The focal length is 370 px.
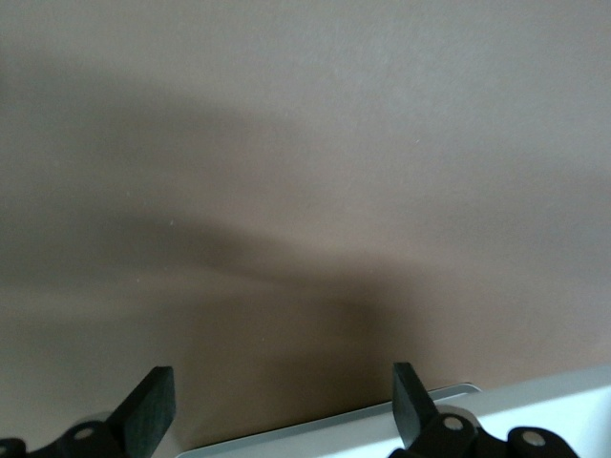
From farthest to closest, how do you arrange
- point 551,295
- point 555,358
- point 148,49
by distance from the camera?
point 555,358, point 551,295, point 148,49

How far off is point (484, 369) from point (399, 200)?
0.617 feet

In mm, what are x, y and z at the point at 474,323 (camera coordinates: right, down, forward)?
(141, 77, 312)

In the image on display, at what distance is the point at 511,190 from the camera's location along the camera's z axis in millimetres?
270

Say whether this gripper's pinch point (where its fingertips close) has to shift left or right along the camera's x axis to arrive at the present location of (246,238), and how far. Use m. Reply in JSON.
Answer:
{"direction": "left", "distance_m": 0.033}

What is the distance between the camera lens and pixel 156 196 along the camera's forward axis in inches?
9.64

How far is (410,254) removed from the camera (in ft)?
0.923

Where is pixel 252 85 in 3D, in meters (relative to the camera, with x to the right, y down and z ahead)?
(-0.034, -0.091, 0.226)

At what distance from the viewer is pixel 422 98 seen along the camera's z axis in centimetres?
24.0

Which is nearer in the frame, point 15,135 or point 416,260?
point 15,135

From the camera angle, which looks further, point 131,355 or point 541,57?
point 131,355

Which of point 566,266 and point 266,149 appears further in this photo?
point 566,266

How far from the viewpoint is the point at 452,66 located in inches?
9.21

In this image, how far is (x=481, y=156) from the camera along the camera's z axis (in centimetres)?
25.8

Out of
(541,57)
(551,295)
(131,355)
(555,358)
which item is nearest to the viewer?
(541,57)

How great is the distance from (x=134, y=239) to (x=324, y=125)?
151 mm

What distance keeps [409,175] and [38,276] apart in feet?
0.881

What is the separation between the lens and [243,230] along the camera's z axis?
0.260 meters

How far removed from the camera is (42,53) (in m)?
0.208

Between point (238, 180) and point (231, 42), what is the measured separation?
0.083 metres

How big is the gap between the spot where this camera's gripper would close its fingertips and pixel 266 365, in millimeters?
151

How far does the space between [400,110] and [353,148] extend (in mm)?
39

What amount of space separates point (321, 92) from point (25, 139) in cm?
18.3

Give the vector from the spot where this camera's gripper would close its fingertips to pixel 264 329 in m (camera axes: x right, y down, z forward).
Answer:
(-0.024, 0.014, 0.129)

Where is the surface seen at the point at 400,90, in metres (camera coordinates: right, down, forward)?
(0.059, -0.092, 0.236)

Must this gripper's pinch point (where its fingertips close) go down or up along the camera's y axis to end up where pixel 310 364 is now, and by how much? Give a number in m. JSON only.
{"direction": "down", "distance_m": 0.048}

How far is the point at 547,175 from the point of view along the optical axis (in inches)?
10.58
